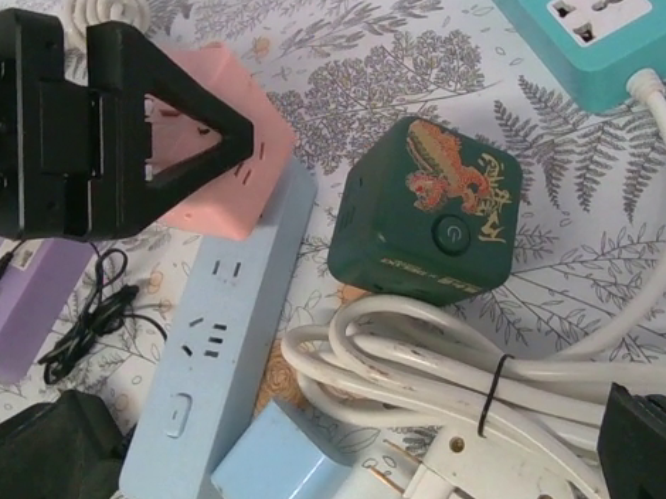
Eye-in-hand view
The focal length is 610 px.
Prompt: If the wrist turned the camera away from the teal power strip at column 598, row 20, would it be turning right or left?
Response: left

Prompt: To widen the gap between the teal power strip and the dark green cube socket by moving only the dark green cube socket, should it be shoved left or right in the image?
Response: left

